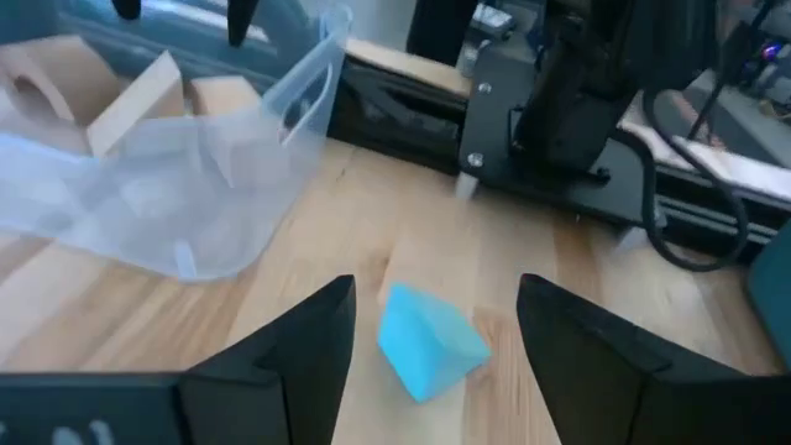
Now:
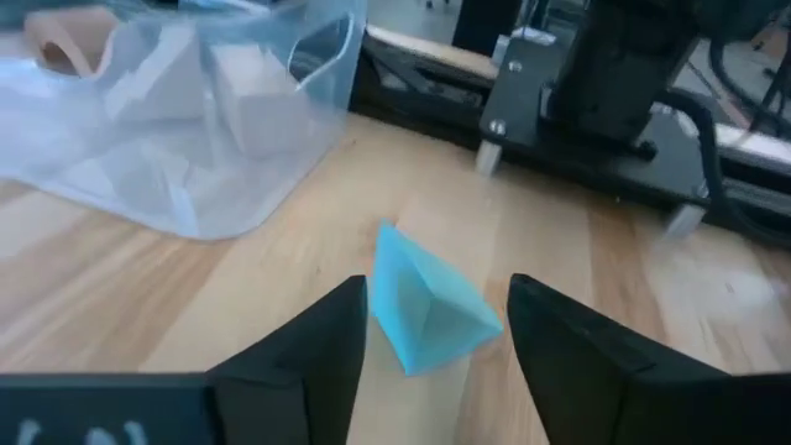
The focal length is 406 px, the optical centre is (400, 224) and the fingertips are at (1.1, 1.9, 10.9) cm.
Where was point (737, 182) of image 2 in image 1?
[670, 199]
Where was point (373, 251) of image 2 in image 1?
[376, 291]
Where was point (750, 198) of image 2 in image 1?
[680, 214]
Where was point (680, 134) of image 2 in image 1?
[628, 161]
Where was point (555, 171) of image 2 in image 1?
[525, 195]
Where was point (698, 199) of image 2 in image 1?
[642, 223]
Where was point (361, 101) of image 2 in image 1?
[339, 127]
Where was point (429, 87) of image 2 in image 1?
[409, 118]
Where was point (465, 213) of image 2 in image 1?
[449, 242]
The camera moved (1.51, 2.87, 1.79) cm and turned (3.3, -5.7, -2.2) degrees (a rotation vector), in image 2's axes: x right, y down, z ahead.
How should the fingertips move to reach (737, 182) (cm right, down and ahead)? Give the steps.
Match in image 1: (670, 199)
Lens distortion: small
Corrected for the turn = (670, 199) rotated by (-3.3, 5.7, 2.2) degrees = (733, 233)
Shift in y = 233 − 182 = 51 px
Pixels from centre = 233 − 224 = 9 px
Depth = (focal length × move down − pixels from centre × move ahead) ÷ shift = (406 × 2.87 − 9 × 1.79) ÷ 51 = (1165.22 − 16.11) ÷ 51 = 1149.11 ÷ 51 = 22.5 cm
Right of the camera ≈ 18.9 cm
Down from the camera ≈ -2.4 cm
From the fingertips = (right, down, depth) − fingertips = (18.9, -2.4, 22.5) − (1.1, 1.9, 10.9) = (17.8, -4.3, 11.6) cm
If I closed now, would that point be between the fingertips? no
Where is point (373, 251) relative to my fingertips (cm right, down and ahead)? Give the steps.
Match in image 1: (376, 291)
Lens distortion: small
Corrected for the turn = (376, 291) rotated by (-3.3, 5.7, 2.2) degrees = (413, 315)
Shift in y = 315 − 251 = 64 px
Pixels from centre = 315 − 224 = 91 px
Depth = (focal length × move down − pixels from centre × move ahead) ÷ shift = (406 × 2.87 − 91 × 1.79) ÷ 64 = (1165.22 − 162.89) ÷ 64 = 1002.33 ÷ 64 = 15.7 cm
Right of the camera = (x − centre x) × depth ÷ focal length = (373 − 400) × 15.7 ÷ 406 = -1.0 cm
Down from the camera = (y − centre y) × depth ÷ focal length = (251 − 224) × 15.7 ÷ 406 = 1.0 cm
From the fingertips = (right, down, depth) − fingertips = (-1.0, 1.0, 15.7) − (1.1, 1.9, 10.9) = (-2.1, -0.9, 4.8) cm
If I closed now, would that point be between the fingertips? no
